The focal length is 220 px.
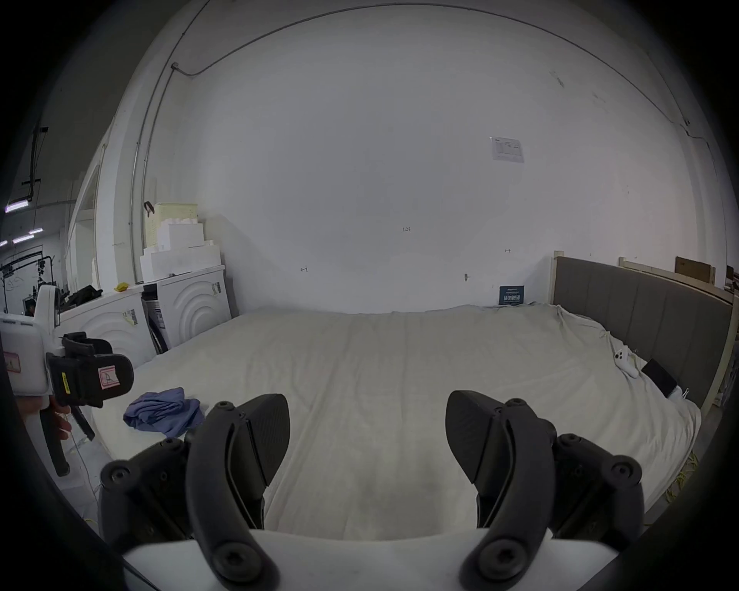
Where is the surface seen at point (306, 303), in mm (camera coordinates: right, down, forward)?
(-415, 48, 1396)

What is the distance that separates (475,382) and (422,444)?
0.26 metres

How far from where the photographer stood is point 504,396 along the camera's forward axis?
45.6cm

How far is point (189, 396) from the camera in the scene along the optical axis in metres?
0.48

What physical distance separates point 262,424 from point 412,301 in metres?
1.24

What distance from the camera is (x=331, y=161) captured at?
3.806 ft

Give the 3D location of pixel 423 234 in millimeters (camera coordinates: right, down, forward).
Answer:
(306, -353, 1194)

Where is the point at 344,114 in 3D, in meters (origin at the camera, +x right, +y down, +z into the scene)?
(-0.159, -1.148, 1.068)

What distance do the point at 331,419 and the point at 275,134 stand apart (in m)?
1.66

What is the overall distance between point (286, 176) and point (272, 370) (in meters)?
1.19

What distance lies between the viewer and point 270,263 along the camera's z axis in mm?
1379

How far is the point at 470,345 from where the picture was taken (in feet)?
2.44

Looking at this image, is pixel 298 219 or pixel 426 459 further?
pixel 298 219

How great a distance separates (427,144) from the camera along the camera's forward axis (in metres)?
1.06

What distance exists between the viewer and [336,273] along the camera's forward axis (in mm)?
1321

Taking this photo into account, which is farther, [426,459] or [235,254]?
[235,254]

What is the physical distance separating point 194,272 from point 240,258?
403 millimetres

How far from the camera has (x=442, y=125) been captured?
1.01 meters

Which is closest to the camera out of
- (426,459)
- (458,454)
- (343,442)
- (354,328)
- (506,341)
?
(458,454)

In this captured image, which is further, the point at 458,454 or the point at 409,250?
the point at 409,250

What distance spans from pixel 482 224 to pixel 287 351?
1205 millimetres

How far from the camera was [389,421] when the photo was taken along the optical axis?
1.447 feet

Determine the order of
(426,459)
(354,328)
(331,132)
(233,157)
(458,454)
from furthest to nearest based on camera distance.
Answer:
(233,157)
(331,132)
(354,328)
(426,459)
(458,454)
